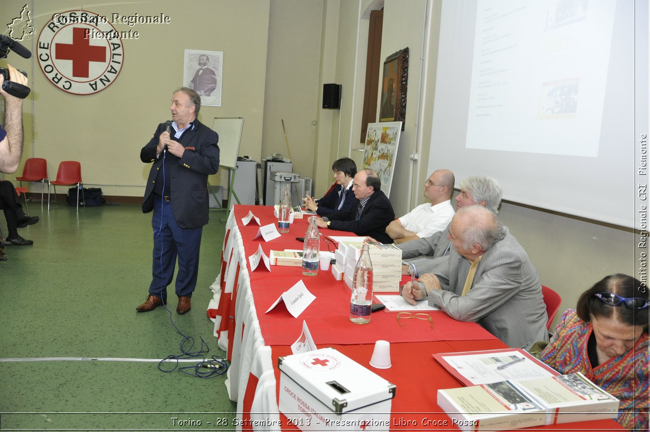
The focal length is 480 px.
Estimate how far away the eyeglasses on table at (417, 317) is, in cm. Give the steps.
Endpoints: (396, 318), (432, 320)
Real size ≈ 13.7 cm
Size in pixels = √((432 - 396)² + (320 - 318)²) = 36 px
Depth = focal length · real size / size in pixels = 480 · 13.7 / 36 = 182.7 cm
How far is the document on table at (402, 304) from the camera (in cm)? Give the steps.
Endpoints: (375, 295), (437, 309)
Real size ≈ 26.2 cm
Size in pixels = √((437 - 375)² + (309 - 295)²) = 64 px
Depth = focal length · real size / size in pixels = 480 · 26.2 / 64 = 196.5 cm
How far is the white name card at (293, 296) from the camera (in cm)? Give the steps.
Endpoints: (267, 313), (300, 279)
Real size ≈ 17.7 cm
Size in pixels = √((300 - 267)² + (313 - 279)²) = 47 px
Depth = focal length · real size / size in pixels = 480 · 17.7 / 47 = 180.8 cm
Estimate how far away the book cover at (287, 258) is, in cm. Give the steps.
Endpoints: (269, 257), (302, 258)
Real size ≈ 16.7 cm
Size in pixels = √((302 - 269)² + (258 - 257)²) = 33 px
Depth = focal length · real size / size in pixels = 480 · 16.7 / 33 = 242.9 cm
